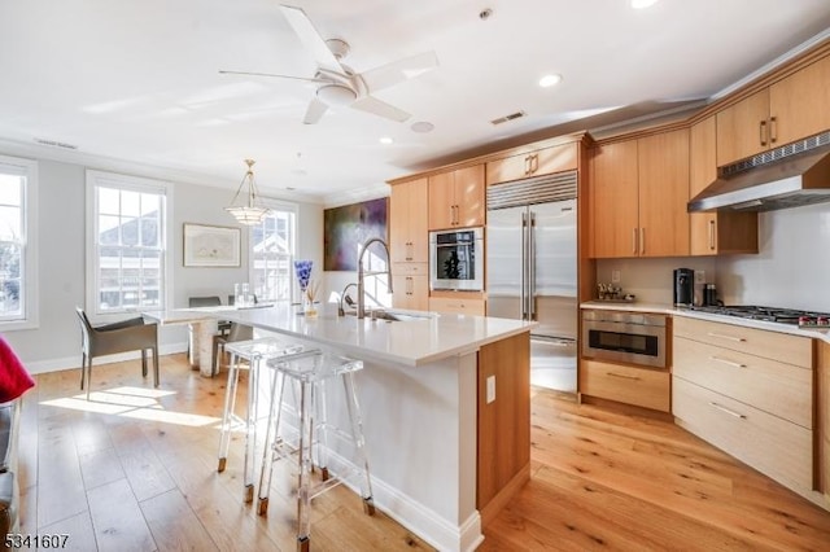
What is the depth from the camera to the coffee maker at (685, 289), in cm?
302.1
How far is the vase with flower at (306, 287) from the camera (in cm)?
239.8
